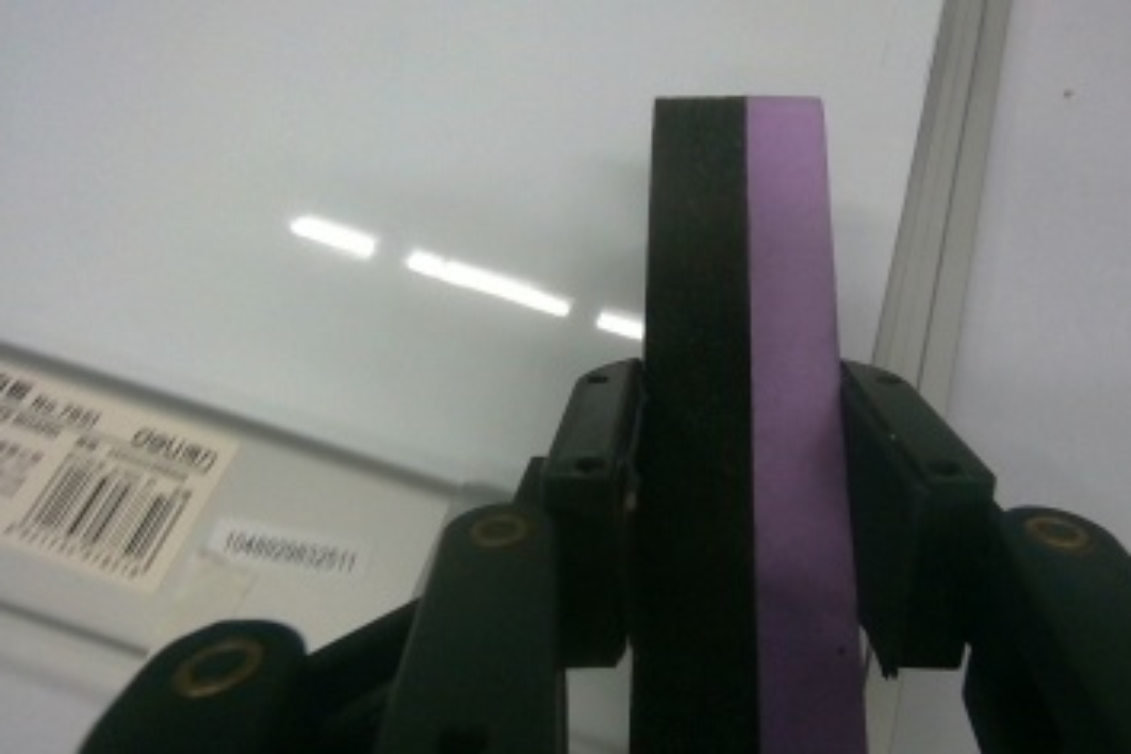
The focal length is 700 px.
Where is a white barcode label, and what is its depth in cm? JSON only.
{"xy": [107, 471], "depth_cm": 13.3}
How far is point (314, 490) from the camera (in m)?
0.135
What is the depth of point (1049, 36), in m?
0.197
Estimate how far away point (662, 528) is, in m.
0.089
